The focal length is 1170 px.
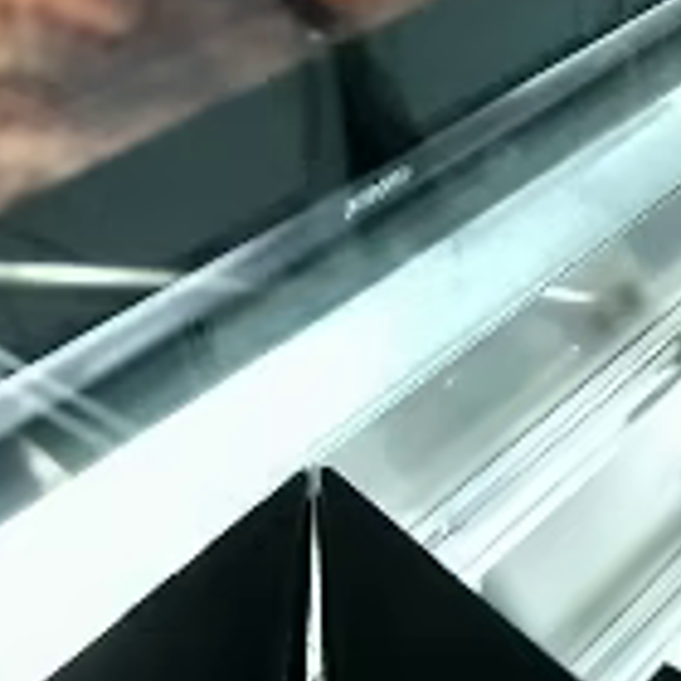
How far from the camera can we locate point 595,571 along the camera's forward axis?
0.490 m

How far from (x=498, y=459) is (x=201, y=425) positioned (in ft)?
0.440

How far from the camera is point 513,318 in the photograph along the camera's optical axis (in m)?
0.405

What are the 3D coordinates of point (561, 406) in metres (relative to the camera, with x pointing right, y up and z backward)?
(0.082, -0.024, -0.435)

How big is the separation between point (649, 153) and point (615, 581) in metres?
0.186

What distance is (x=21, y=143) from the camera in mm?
276

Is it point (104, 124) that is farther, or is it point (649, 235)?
point (649, 235)

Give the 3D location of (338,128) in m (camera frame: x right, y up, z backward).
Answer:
(-0.001, 0.063, -0.346)

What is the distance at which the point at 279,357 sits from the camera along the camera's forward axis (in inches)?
13.34

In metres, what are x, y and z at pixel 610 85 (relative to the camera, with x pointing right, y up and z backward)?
(0.098, 0.092, -0.425)

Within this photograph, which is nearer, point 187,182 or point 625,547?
point 187,182

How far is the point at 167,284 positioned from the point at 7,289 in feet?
0.154

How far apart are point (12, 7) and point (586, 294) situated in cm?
24.2

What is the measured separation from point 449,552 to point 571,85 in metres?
0.170

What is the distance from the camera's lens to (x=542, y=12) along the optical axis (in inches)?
15.68

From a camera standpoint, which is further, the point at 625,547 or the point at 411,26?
the point at 625,547

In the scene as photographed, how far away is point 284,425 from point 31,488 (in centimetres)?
7.9

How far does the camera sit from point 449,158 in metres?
0.381

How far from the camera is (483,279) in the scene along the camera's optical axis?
0.387m

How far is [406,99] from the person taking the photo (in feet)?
1.191

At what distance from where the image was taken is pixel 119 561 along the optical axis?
0.314m
